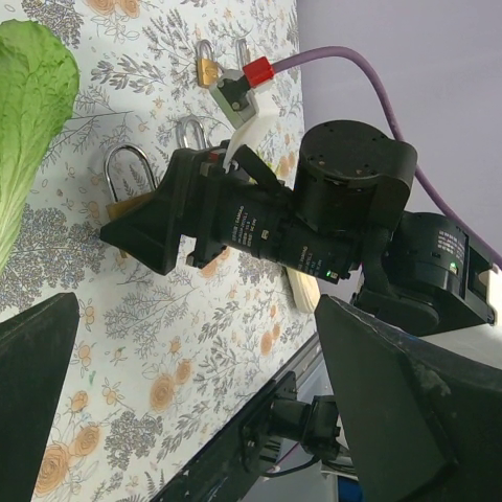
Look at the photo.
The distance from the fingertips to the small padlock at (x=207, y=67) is 43.4 centimetres.
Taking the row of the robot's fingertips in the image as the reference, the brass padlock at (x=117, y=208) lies above it.
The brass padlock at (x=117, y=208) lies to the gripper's left.
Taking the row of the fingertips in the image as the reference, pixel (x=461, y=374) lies below it.
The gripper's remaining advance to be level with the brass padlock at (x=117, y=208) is 18.9 centimetres.
